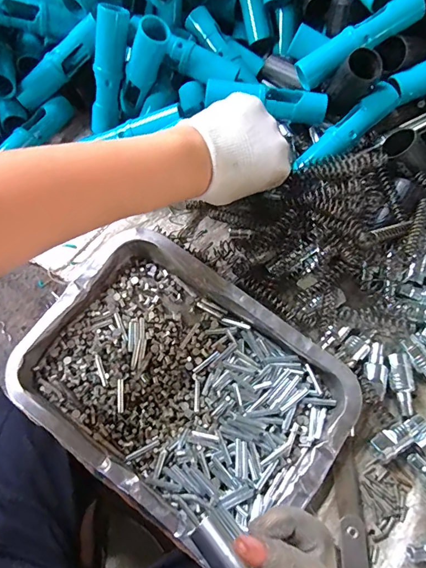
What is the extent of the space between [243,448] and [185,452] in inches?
1.83

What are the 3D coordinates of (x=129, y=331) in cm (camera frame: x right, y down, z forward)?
(-7.5, 4.3, 35.8)

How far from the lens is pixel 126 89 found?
0.440 metres

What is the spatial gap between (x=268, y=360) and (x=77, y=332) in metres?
0.170

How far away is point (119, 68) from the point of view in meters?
0.422

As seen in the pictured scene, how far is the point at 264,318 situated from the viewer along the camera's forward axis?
1.109 ft

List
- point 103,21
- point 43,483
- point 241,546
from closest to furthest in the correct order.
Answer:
point 241,546, point 103,21, point 43,483

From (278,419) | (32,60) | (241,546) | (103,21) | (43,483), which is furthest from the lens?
(43,483)

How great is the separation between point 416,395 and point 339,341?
0.085 metres

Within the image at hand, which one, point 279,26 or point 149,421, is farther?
point 279,26

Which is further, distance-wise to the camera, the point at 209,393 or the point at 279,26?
the point at 279,26

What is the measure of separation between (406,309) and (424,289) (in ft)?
0.103

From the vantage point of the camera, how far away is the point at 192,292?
0.370m

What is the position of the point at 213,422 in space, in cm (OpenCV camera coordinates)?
(0.1, 11.3, 32.3)

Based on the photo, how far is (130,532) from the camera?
30.89 inches

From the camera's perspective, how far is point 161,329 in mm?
360

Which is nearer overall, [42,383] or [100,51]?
[42,383]

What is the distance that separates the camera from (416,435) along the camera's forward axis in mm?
329

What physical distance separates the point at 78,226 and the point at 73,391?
0.488 feet

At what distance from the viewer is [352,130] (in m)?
0.391

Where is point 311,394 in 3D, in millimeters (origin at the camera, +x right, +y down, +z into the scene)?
(83, 93, 335)

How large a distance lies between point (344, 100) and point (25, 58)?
0.341 meters

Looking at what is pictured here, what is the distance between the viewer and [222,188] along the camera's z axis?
333mm
